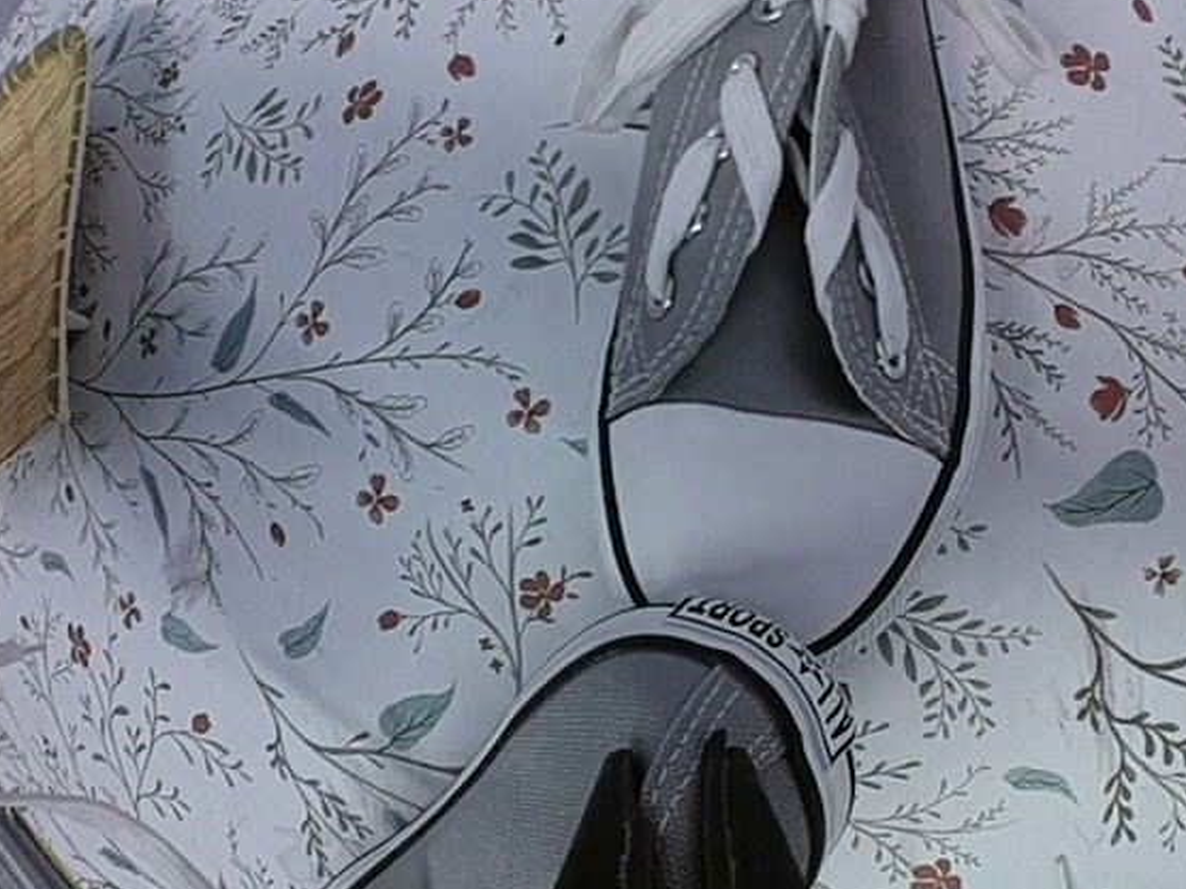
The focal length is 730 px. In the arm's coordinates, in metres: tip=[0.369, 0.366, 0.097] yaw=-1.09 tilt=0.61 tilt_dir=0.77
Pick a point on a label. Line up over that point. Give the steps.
Label: at (725, 618)
Going straight down, the gripper lands at: (679, 776)
Offset right in the image ≈ 0.003 m
Offset up in the image ≈ 0.020 m
Image right, in the arm's axes = (cos(yaw), sin(yaw)) = (cos(-1.09), sin(-1.09)) = (0.462, -0.887)
Image up, in the arm's axes = (-sin(yaw), cos(yaw)) = (0.887, 0.462)
Move = offset right × image right + offset up × image up = 0.003 × (0.462, -0.887) + 0.020 × (0.887, 0.462) = (0.019, 0.007) m
New position = tip + move = (0.369, 0.366) + (0.019, 0.007) = (0.388, 0.373) m
Distance to move = √(0.019² + 0.007²) = 0.02025 m
Lined up to begin with (within 0.02 m)? 0.02025 ≥ 0.02, so no
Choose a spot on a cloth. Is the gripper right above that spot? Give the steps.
Cloth: at (293, 558)
Going straight down, the gripper lands at: (679, 776)
Offset right in the image ≈ -0.141 m
Offset up in the image ≈ 0.023 m
Image right, in the arm's axes = (cos(yaw), sin(yaw)) = (cos(-1.09), sin(-1.09)) = (0.462, -0.887)
Image up, in the arm's axes = (-sin(yaw), cos(yaw)) = (0.887, 0.462)
Move = offset right × image right + offset up × image up = -0.141 × (0.462, -0.887) + 0.023 × (0.887, 0.462) = (-0.045, 0.136) m
New position = tip + move = (0.369, 0.366) + (-0.045, 0.136) = (0.324, 0.502) m
Distance to move = √((-0.045)² + 0.136²) = 0.143 m
Lined up (within 0.02 m)? 0.143 ≥ 0.02, so no
